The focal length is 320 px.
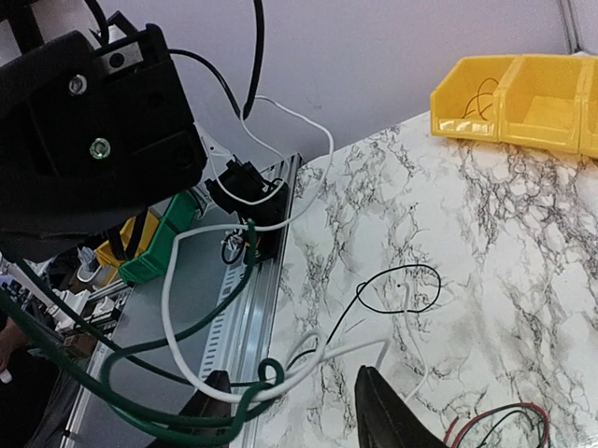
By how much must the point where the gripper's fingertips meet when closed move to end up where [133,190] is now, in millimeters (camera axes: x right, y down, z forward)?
(-53, -62, 3)

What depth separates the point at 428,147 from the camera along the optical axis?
19.75 inches

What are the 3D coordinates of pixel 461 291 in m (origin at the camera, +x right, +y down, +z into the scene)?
(0.180, 0.074, 0.305)

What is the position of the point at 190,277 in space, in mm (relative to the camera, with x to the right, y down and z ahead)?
(-210, 116, 643)

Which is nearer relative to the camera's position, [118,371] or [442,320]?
[442,320]

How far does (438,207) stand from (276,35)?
0.46 meters

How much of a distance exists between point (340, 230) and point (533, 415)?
362mm

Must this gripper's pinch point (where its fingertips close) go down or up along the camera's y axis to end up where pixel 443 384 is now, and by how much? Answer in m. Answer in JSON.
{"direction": "down", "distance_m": 0.098}

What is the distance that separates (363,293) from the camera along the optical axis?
381mm

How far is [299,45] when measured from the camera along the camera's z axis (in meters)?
0.59

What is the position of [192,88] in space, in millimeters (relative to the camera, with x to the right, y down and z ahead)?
(-226, -304, 669)

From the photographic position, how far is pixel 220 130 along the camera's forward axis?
73.8 centimetres

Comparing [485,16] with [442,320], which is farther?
[485,16]

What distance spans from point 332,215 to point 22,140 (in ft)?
1.57

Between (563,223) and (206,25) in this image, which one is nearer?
(563,223)

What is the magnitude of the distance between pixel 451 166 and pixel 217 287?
44.4 cm

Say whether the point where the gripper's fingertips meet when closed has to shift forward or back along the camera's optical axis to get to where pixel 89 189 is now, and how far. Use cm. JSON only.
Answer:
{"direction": "back", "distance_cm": 2.1}

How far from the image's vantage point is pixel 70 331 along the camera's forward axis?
0.81 metres

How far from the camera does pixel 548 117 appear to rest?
37.2 cm

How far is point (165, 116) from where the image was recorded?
105mm

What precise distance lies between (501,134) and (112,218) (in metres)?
0.46

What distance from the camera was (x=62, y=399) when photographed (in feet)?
2.05

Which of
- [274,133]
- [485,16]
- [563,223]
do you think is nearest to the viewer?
[563,223]

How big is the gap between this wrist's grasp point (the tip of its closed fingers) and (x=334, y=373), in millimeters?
262

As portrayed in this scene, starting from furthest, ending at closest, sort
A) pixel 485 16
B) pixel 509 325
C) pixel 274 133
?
pixel 274 133, pixel 485 16, pixel 509 325

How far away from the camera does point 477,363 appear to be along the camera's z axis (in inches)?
9.57

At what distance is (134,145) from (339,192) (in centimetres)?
47.6
